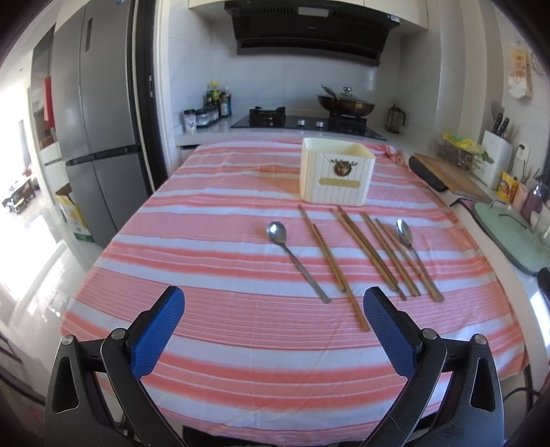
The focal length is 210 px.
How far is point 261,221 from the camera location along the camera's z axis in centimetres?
42.9

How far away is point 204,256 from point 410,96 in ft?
4.611

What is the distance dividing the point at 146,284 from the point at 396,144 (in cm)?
107.4

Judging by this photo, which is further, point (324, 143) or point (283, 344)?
point (324, 143)

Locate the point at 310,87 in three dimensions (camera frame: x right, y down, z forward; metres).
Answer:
(0.242, -0.917, 1.155)

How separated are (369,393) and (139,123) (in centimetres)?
113.1

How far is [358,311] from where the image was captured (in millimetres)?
266

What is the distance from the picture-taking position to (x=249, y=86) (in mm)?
1179

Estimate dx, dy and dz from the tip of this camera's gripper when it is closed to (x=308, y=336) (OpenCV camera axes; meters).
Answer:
(0.044, 0.102, 0.108)

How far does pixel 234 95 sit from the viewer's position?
1217 mm

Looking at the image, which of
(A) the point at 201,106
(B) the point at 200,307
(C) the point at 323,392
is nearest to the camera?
(C) the point at 323,392

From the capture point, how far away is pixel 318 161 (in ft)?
1.394

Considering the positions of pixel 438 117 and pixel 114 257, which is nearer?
pixel 114 257

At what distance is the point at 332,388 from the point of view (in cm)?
17.9

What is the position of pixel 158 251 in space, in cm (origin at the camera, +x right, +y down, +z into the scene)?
(-21.4, 4.4, 35.3)

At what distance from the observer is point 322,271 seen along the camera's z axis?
327mm

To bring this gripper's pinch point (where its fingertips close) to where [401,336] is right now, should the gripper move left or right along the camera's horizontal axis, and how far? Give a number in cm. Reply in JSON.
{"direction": "right", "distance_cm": 5.2}

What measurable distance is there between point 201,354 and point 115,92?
3.692ft

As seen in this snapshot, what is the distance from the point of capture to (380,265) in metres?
0.333

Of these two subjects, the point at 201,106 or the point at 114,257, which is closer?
the point at 114,257

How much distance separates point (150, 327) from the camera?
7.2cm

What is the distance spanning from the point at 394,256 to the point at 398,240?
5.6 cm

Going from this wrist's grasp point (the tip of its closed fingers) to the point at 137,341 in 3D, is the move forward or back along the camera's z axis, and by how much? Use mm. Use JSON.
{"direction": "back", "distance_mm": 69}

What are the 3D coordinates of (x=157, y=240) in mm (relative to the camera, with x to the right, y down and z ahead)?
(-230, 25, 377)

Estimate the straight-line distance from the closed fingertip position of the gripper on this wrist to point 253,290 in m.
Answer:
0.178

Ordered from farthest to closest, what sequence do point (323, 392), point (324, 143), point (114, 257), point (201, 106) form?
point (201, 106)
point (324, 143)
point (114, 257)
point (323, 392)

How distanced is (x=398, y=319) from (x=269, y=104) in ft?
4.790
